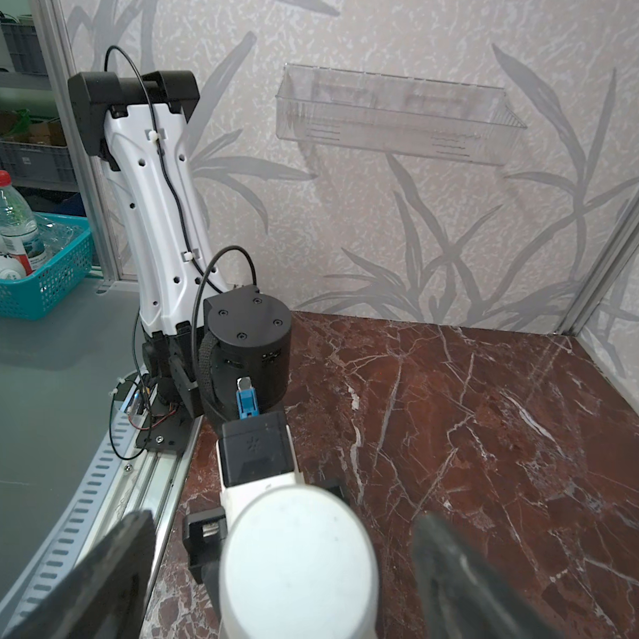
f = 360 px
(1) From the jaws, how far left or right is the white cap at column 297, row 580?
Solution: right by 0.4 cm
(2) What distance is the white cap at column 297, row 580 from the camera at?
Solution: approx. 8.5 cm
